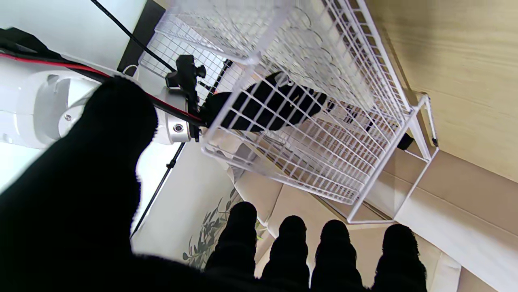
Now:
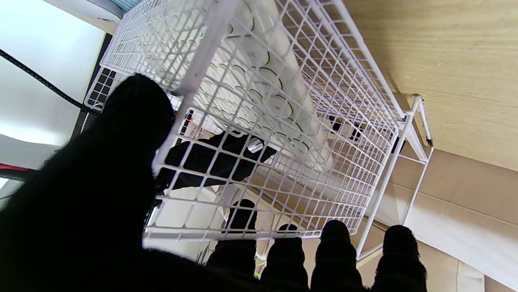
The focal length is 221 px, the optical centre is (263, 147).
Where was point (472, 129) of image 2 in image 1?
[470, 131]
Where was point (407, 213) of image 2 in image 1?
[403, 203]
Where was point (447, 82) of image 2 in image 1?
[450, 84]
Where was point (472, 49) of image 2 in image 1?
[468, 59]
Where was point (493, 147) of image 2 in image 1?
[488, 151]
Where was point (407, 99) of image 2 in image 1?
[416, 96]
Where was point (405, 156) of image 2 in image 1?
[410, 152]
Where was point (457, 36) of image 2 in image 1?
[456, 47]
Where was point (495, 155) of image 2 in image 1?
[490, 160]
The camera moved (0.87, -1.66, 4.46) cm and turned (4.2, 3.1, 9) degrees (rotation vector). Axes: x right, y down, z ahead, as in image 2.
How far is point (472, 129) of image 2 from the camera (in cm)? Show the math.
In image 1: (470, 131)
Lens distortion: small
With the camera's turn undone = (470, 131) rotated by (-4.2, -3.1, -9) degrees = (444, 118)
Parallax in x = 444 - 472 = -28 px
Pixels from centre = 444 - 263 = 181 px
Depth = (focal length × move right - pixels from centre × move ahead) / parallax = (221 × 0.87 - 181 × 4.46) / (-28) = (192.27 - 807.26) / (-28) = -614.99 / (-28) = 22.0 cm
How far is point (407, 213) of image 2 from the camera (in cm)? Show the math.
In image 1: (403, 203)
Lens distortion: small
With the camera's turn undone = (403, 203) rotated by (-4.2, -3.1, -9) degrees = (397, 197)
Parallax in y = 197 - 213 = -16 px
Pixels from centre = 197 - 147 = 50 px
Depth = (focal length × move down - pixels from centre × move ahead) / parallax = (221 × (-1.66) - 50 × 4.46) / (-16) = (-366.86 - 223) / (-16) = -589.86 / (-16) = 36.9 cm
